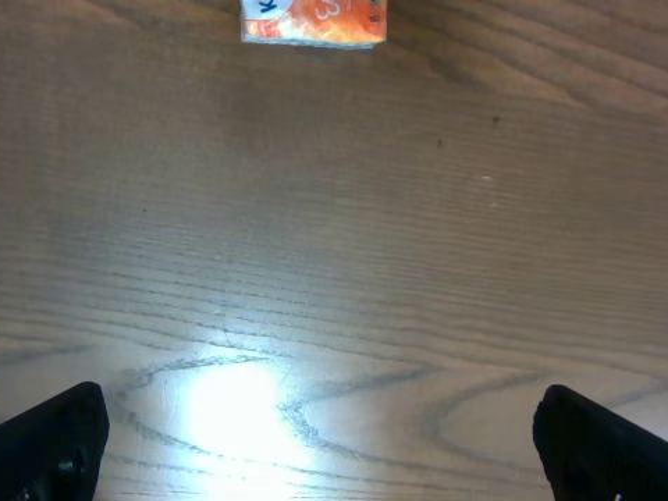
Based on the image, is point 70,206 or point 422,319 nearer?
point 70,206

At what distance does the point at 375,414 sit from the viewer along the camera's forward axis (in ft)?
0.99

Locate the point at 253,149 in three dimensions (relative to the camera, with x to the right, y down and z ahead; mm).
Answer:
(-46, -57, 256)

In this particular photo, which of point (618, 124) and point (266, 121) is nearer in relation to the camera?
point (266, 121)

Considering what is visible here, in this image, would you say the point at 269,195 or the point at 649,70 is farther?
the point at 649,70

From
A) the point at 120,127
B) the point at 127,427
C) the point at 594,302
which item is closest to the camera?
the point at 120,127

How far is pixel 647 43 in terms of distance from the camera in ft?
0.94

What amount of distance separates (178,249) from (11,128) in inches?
4.22

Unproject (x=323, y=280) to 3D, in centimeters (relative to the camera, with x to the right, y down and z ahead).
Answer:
(-0.7, 1.8, 27.8)

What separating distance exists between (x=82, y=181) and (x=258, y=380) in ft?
0.51

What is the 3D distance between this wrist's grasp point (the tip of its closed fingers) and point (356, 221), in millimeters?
188

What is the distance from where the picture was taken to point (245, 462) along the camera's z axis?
0.960ft

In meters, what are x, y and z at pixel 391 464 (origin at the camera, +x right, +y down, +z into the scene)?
(0.040, 0.147, 0.311)

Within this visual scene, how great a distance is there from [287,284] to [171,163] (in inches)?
3.81

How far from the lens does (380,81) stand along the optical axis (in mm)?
261

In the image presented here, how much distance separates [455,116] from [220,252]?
16.2cm

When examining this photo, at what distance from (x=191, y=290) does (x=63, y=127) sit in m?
0.11

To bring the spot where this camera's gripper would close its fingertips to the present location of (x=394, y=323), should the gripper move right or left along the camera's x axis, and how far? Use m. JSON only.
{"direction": "right", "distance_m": 0.043}

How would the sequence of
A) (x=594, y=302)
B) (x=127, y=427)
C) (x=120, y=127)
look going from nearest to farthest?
(x=120, y=127)
(x=127, y=427)
(x=594, y=302)

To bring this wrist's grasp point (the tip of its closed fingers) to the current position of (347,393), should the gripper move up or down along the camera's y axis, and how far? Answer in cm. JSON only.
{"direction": "down", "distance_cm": 5.9}

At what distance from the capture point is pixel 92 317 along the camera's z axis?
0.847 ft

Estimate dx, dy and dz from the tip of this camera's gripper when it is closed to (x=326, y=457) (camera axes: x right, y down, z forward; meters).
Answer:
(-0.001, 0.105, 0.207)

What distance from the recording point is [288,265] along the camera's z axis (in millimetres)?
273

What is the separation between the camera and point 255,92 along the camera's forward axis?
0.822 ft

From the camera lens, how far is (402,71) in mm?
262

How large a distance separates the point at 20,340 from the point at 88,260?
2.45 inches

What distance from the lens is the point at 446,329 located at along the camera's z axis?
299mm
